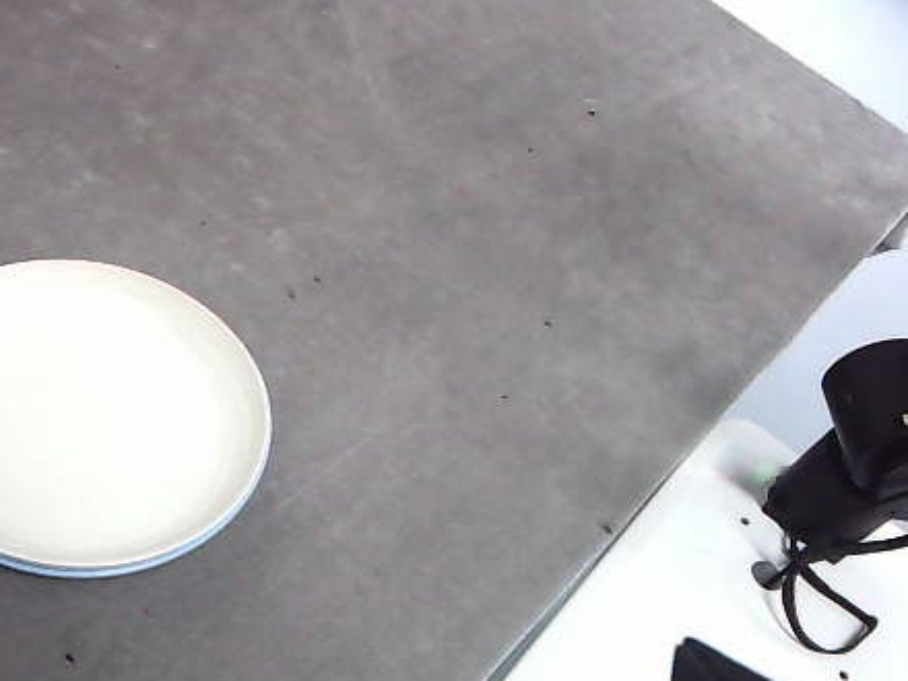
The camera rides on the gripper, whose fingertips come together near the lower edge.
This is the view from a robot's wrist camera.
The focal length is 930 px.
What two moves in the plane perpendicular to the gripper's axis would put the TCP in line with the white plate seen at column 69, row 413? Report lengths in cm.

Go 14.6 centimeters to the left and 9.6 centimeters down.

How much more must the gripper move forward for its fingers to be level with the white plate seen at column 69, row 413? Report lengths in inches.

Approximately 15.4 inches.

